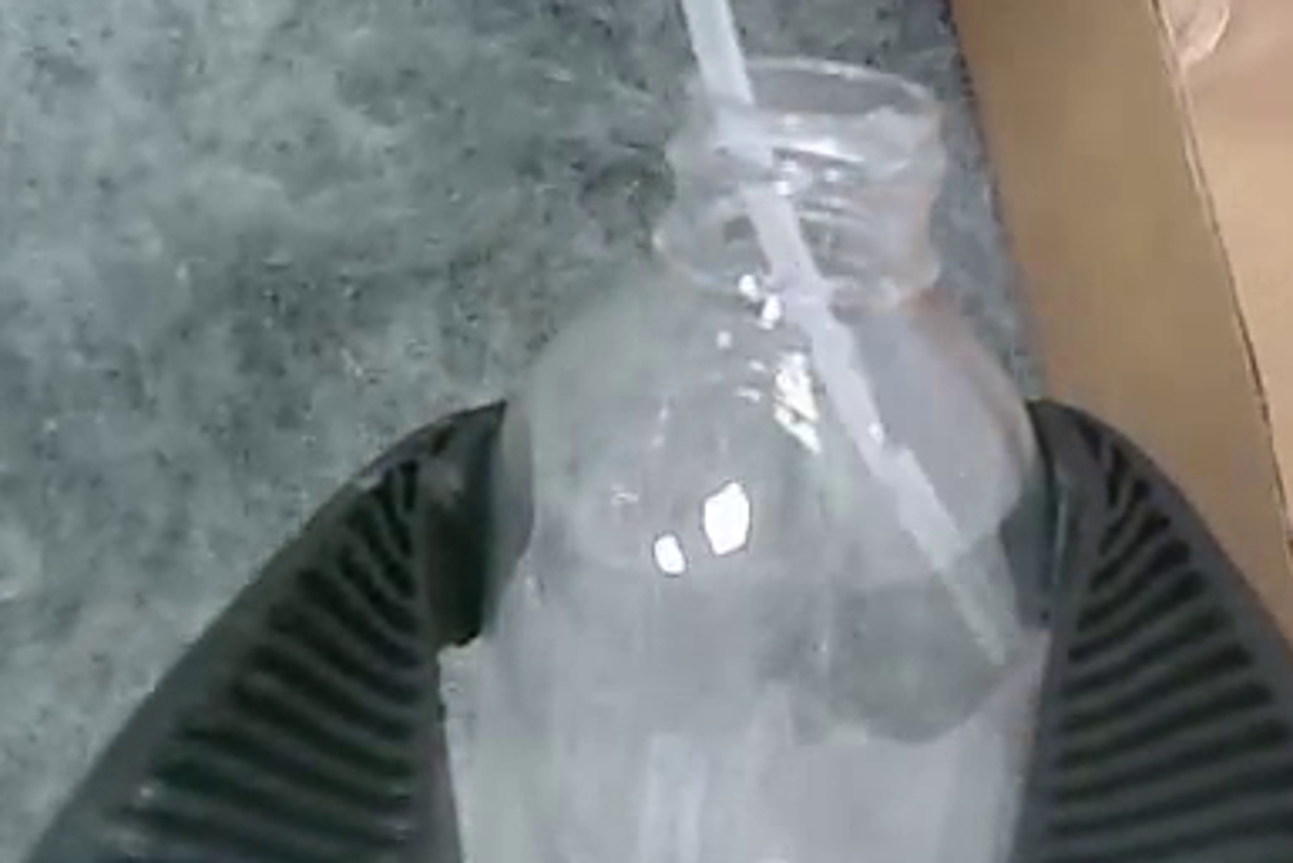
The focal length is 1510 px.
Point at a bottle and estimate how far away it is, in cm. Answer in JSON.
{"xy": [750, 710], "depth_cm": 12.7}
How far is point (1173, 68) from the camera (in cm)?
16.6
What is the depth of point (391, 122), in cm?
18.7
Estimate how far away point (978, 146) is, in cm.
20.9
